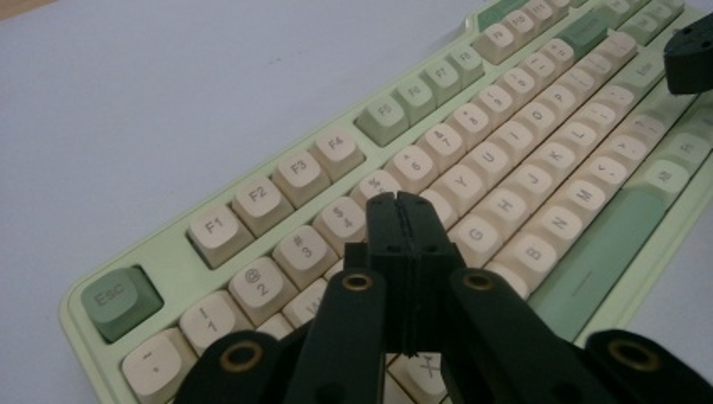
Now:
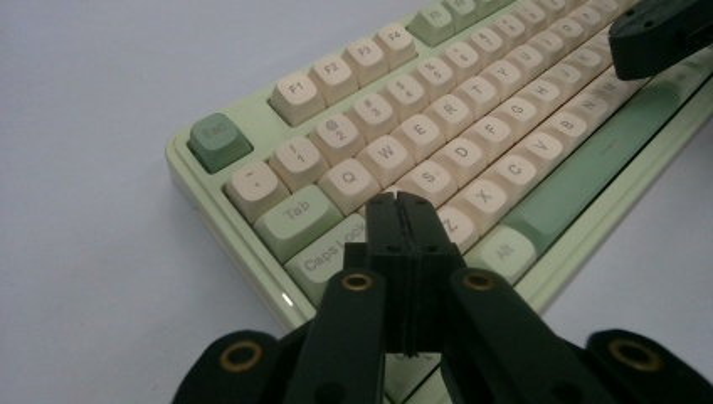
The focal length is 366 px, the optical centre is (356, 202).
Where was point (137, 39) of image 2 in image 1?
[66, 125]
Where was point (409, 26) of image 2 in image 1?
[358, 119]
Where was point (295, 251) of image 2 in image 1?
out of view
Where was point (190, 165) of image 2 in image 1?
[85, 333]
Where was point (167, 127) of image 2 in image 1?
[88, 242]
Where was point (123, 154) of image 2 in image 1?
[33, 281]
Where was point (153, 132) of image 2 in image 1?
[72, 249]
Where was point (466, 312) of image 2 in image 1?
on the gripper
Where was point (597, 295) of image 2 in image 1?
out of view
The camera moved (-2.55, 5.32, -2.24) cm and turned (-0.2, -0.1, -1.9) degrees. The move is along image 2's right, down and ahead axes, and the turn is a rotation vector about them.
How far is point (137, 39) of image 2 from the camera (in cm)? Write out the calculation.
In image 1: (66, 125)
Lens distortion: small
Without the rotation = (66, 125) rotated by (0.2, 0.1, 1.9) degrees = (70, 114)
Disparity in y = 114 - 39 = 75 px
Pixels from centre = 114 - 202 = -88 px
Depth = (focal length * move down - pixels from centre * move ahead) / disparity = (366 * 5.32 - (-88) * (-2.24)) / 75 = (1947.12 - 197.12) / 75 = 1750 / 75 = 23.3 cm
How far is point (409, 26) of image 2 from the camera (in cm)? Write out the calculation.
In image 1: (358, 119)
Lens distortion: small
Without the rotation = (358, 119) rotated by (0.2, 0.1, 1.9) degrees = (361, 118)
Disparity in y = 118 - 26 = 92 px
Pixels from centre = 118 - 202 = -84 px
Depth = (focal length * move down - pixels from centre * move ahead) / disparity = (366 * 5.32 - (-84) * (-2.24)) / 92 = (1947.12 - 188.16) / 92 = 1758.96 / 92 = 19.1 cm
